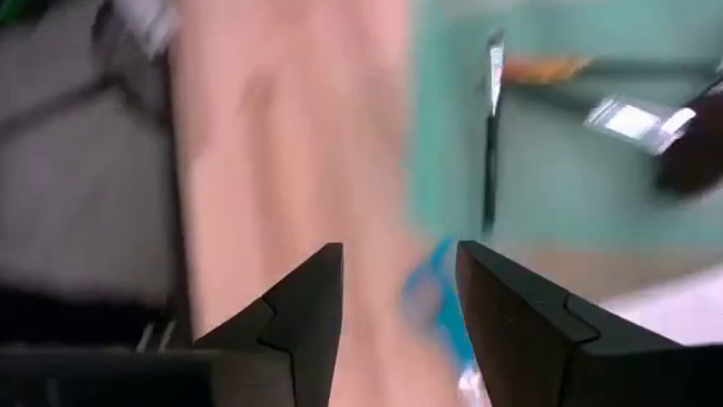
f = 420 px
Operator: depth of the point at (x=696, y=144)
(A) 8.2 cm
(B) 22.5 cm
(C) 13.6 cm
(D) 37.1 cm
Robot: B
Operator: What's the distance to the point at (x=706, y=1) from the camera position?
(A) 25.3 cm
(B) 12.1 cm
Robot: A
Operator: Which object has the greater depth, the point at (x=123, y=33) or the point at (x=704, y=55)?
(A) the point at (x=123, y=33)
(B) the point at (x=704, y=55)
Robot: A
Operator: Checking: how far is the point at (x=248, y=165) from my camera right now?
(A) 34.2 cm
(B) 53.0 cm
(C) 22.0 cm
Robot: A
Operator: Say whether the point at (x=529, y=116) is located less than 10 cm from the camera that shot this.
(A) No
(B) Yes
Robot: A
Operator: camera to the point at (x=448, y=36) distance pls
(A) 30.5 cm
(B) 19.8 cm
Robot: A
